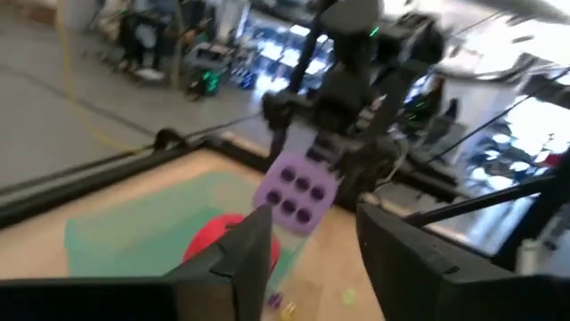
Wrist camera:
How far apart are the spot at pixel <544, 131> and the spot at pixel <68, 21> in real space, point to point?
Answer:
7.79 m.
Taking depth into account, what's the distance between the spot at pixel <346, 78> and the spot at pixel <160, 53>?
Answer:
5.19 m.
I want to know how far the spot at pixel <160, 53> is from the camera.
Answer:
4.71 m.
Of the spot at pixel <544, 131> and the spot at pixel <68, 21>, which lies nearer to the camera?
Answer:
The spot at pixel <544, 131>.
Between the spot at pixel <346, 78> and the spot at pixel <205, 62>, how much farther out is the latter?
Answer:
4.67 m.
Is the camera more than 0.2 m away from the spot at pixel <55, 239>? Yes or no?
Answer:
Yes.
